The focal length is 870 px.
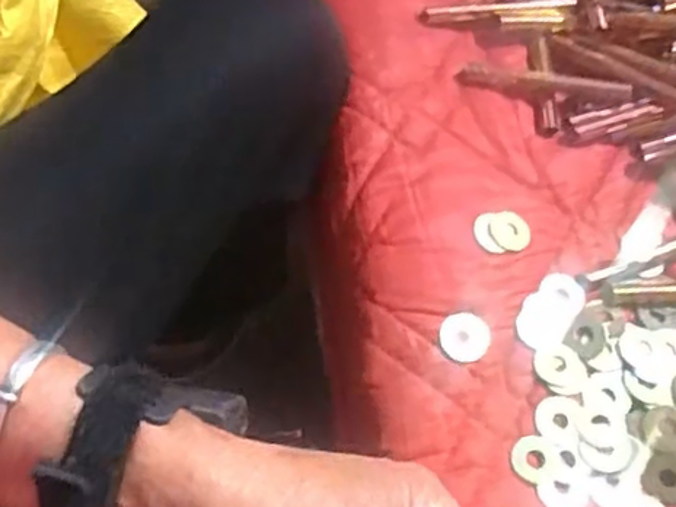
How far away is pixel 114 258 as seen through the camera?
47.4cm

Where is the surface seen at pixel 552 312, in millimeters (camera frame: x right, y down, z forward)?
(107, 29, 441)

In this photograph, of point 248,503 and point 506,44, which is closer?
point 248,503

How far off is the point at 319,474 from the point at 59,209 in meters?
0.230

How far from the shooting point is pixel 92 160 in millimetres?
447

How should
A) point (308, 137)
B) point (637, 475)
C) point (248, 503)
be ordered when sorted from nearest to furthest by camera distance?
point (248, 503) → point (637, 475) → point (308, 137)

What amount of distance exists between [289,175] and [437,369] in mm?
131

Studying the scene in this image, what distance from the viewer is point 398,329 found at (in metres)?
0.428

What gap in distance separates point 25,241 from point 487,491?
0.266m

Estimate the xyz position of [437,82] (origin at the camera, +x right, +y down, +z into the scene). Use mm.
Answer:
(56, -97, 485)

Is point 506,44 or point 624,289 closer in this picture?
point 624,289

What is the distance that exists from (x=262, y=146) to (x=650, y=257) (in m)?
0.212

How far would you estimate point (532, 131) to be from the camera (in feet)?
1.573

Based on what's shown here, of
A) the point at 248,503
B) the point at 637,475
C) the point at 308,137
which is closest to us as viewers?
the point at 248,503

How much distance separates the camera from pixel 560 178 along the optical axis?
475mm

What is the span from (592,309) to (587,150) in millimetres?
94

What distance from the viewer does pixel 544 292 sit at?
0.445 metres

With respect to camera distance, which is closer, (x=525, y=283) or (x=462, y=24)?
(x=525, y=283)

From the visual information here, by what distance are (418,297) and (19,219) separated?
0.213m

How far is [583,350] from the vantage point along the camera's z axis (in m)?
0.434

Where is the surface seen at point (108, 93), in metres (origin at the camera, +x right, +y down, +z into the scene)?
(-0.117, -0.081, 0.432)

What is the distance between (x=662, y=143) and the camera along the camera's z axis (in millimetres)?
480

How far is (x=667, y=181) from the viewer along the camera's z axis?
480 millimetres
